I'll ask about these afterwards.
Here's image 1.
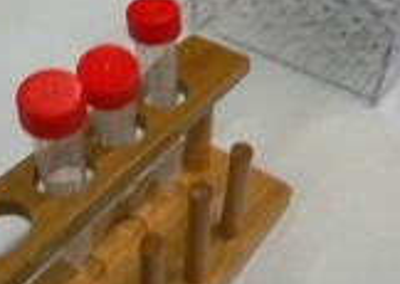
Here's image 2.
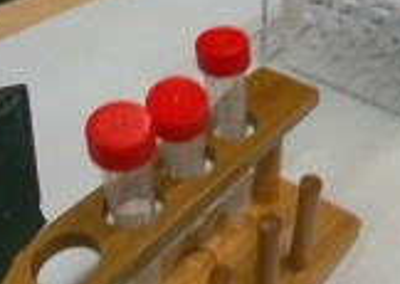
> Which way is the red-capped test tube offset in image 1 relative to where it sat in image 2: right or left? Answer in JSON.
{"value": "left"}
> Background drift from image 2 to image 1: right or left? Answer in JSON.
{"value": "left"}
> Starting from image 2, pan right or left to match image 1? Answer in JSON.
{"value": "right"}
